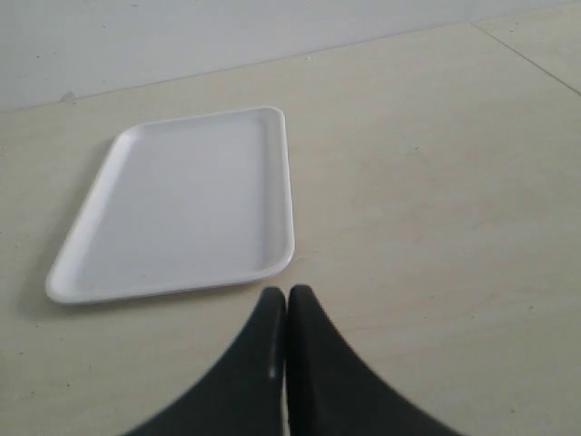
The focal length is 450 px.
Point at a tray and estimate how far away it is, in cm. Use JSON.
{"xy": [186, 209], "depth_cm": 40.9}
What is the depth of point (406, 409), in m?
0.068
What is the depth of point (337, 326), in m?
0.295
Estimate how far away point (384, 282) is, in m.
0.318
